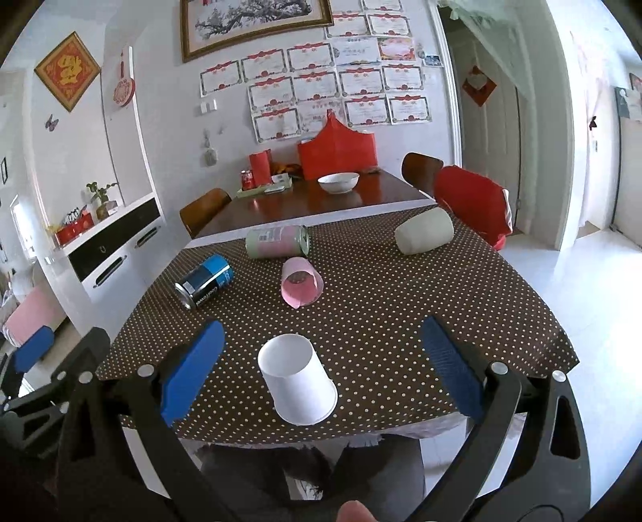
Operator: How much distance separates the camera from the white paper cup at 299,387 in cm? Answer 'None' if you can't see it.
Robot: ~20.2 cm.
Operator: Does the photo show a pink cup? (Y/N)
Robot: Y.
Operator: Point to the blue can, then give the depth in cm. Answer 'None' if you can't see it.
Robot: 204,281, 43.3 cm
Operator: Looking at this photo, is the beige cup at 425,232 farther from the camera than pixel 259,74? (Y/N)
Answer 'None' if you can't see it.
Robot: N.
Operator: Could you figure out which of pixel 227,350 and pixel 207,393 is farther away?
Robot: Pixel 227,350.
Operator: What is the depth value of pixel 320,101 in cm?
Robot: ~127.5 cm.
